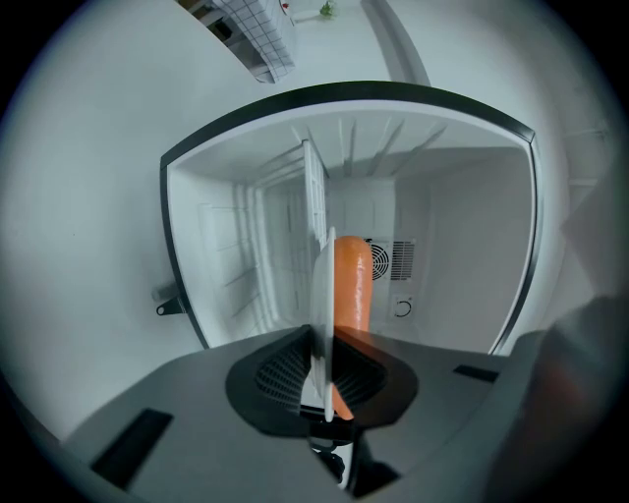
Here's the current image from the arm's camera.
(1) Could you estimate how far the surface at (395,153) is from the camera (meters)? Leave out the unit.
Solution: 0.151
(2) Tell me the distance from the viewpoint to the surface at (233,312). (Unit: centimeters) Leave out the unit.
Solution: 24.6
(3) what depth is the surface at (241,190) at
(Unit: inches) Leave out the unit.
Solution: 10.3
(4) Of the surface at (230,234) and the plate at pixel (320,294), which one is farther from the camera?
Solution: surface at (230,234)
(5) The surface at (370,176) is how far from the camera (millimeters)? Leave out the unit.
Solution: 255
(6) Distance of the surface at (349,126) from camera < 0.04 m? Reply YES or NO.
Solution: NO
